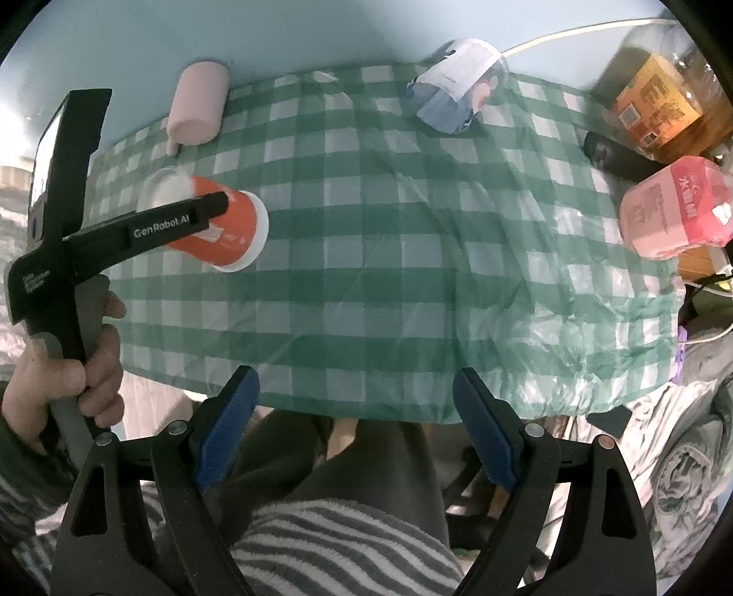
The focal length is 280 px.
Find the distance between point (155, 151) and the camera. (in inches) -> 11.8
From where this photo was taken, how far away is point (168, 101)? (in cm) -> 27.0
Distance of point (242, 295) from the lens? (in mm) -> 267
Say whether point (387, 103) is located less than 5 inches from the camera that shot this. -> no
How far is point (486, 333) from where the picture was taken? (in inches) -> 9.0
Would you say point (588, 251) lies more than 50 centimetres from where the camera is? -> no
